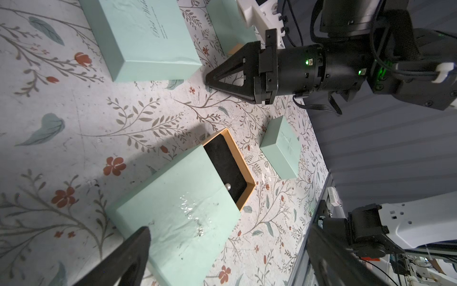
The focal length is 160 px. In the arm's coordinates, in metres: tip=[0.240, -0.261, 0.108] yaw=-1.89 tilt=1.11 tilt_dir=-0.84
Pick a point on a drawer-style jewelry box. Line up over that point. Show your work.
Drawer-style jewelry box: pixel (178, 217)
Where the gripper would land: (180, 230)
Error right in the image ≈ -0.004 m
Error up in the image ≈ 0.008 m
Image right, in the arm's axes = (cos(yaw), sin(yaw)) = (cos(-1.89), sin(-1.89)) = (-0.314, -0.949)
Image up, in the arm's axes = (-sin(yaw), cos(yaw)) = (0.949, -0.314)
Move = error right × image right + error up × image up = -0.004 × (-0.314, -0.949) + 0.008 × (0.949, -0.314) = (0.009, 0.001) m
Goal = tip + move = (0.240, -0.261) + (0.009, 0.001) = (0.249, -0.260) m
Length of the move = √(0.009² + 0.001²) = 0.009 m
Lined up before moving (within 0.02 m)? 0.009 < 0.02, so yes
